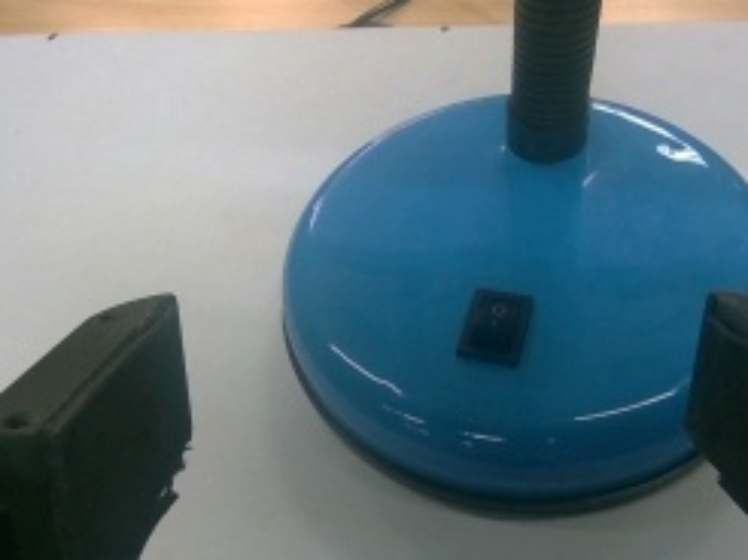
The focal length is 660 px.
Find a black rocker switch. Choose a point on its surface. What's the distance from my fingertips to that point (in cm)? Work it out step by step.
Where the fingertips would meet: pixel (443, 388), depth ≈ 11.2 cm
Black rocker switch: pixel (494, 327), depth ≈ 16.4 cm
Forward = object depth − fingertip depth = 16.4 − 11.2 = 5.2 cm
Right of the fingertips ≈ 1.7 cm
Down from the fingertips ≈ -1.1 cm
Distance = √(forward² + right² + down²) = √(5.2² + 1.7² + (-1.1)²) = 5.6 cm
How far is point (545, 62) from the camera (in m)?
0.178
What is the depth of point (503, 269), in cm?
17.7
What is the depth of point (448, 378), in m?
0.160
